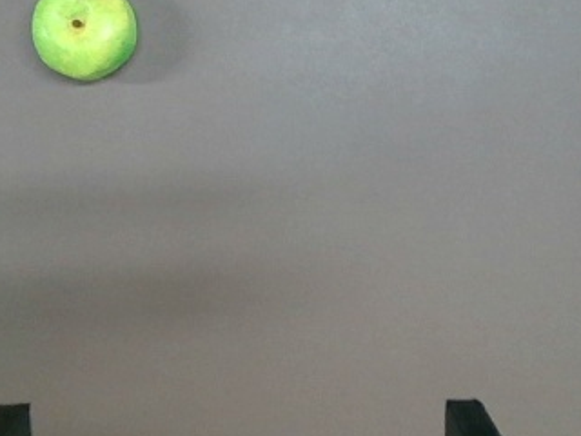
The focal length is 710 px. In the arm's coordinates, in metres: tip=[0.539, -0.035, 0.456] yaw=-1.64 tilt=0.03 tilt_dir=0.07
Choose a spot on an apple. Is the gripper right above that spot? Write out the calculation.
Apple: pixel (86, 29)
Going straight down, the gripper lands at: (270, 181)
Error right in the picture ≈ -0.140 m
Error up in the picture ≈ 0.127 m
Picture right, in the arm's axes = (cos(yaw), sin(yaw)) = (cos(-1.64), sin(-1.64)) = (-0.069, -0.998)
Picture up, in the arm's axes = (-sin(yaw), cos(yaw)) = (0.998, -0.069)
Move = error right · picture right + error up · picture up = -0.140 · (-0.069, -0.998) + 0.127 · (0.998, -0.069) = (0.136, 0.131) m
Target = tip + move = (0.539, -0.035) + (0.136, 0.131) = (0.675, 0.096) m
Distance to move = √(0.136² + 0.131²) = 0.189 m
Lined up (within 0.02 m)? 0.189 ≥ 0.02, so no
